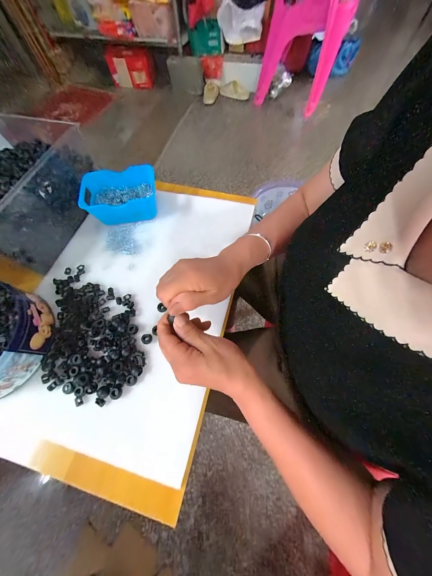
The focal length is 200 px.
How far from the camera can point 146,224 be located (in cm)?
44.7

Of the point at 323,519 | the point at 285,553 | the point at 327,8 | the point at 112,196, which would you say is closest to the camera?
the point at 323,519

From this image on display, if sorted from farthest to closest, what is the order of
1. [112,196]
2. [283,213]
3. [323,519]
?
[112,196], [283,213], [323,519]

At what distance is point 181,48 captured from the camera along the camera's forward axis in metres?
1.545

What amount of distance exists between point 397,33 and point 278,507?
9.602ft

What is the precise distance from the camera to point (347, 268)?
19.0cm

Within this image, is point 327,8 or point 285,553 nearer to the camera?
point 285,553

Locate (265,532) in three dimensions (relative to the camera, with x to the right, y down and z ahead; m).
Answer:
(0.158, 0.783, 0.638)

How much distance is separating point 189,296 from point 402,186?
0.703 feet

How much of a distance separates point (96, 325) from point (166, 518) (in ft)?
0.958

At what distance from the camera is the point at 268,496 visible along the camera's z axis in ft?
2.179

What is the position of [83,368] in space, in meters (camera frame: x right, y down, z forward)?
(-0.214, 0.130, 0.323)

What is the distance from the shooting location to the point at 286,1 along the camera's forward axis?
56.41 inches

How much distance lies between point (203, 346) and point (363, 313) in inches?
6.02

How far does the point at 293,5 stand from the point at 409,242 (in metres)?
2.275

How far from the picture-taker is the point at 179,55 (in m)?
1.572

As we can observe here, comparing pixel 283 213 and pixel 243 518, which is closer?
pixel 283 213

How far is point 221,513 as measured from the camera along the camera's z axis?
2.157 ft

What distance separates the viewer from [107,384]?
313 mm

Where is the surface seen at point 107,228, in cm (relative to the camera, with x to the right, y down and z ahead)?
(-24.0, -13.2, 44.1)

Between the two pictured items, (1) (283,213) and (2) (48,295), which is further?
(2) (48,295)

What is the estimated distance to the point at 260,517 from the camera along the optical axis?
2.132 ft

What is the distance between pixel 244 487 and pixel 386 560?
2.267ft
